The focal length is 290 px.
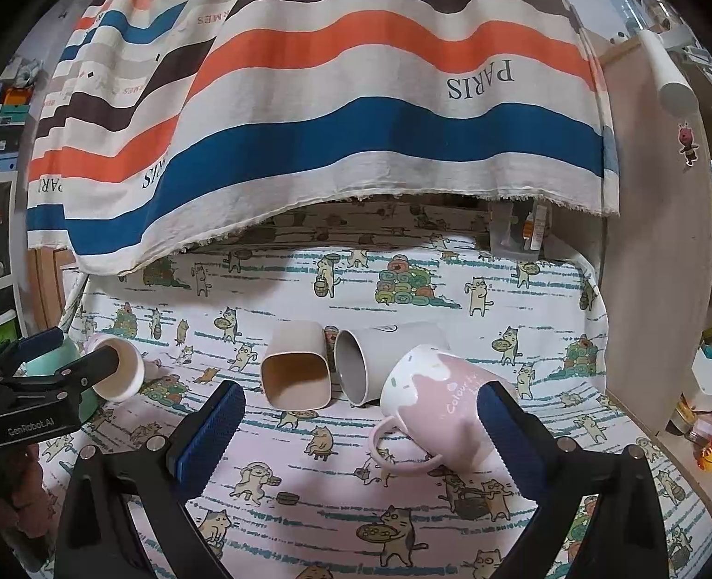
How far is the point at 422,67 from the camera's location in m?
0.275

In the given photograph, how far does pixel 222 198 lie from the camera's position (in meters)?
0.263

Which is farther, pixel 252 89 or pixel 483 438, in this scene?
pixel 252 89

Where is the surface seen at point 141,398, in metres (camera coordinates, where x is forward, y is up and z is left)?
(0.251, -0.127, 0.260)

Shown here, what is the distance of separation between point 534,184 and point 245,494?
0.404 m

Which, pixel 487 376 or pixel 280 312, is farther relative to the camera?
pixel 280 312

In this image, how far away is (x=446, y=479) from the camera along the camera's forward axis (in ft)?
0.589

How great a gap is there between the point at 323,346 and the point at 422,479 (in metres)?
0.168

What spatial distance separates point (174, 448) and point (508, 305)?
38.0 cm

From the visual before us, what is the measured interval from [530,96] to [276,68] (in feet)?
1.000

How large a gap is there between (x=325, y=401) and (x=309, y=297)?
0.139 meters

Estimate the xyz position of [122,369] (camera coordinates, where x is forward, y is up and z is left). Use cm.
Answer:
(26.4, -9.9, 30.2)

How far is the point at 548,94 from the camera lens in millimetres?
223

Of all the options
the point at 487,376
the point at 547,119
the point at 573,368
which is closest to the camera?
the point at 487,376

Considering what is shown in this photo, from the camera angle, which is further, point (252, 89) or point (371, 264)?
point (371, 264)

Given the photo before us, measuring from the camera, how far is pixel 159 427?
0.704 ft

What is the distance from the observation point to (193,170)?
9.98 inches

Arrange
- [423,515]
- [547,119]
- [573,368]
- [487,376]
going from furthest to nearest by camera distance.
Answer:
1. [573,368]
2. [547,119]
3. [487,376]
4. [423,515]

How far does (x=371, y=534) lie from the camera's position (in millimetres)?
135

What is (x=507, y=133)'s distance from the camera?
0.862 feet

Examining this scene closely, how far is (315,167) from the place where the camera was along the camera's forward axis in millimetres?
314

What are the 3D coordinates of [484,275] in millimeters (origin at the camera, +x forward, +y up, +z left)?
(343, 19, -166)

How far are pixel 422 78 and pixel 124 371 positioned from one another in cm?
52.9
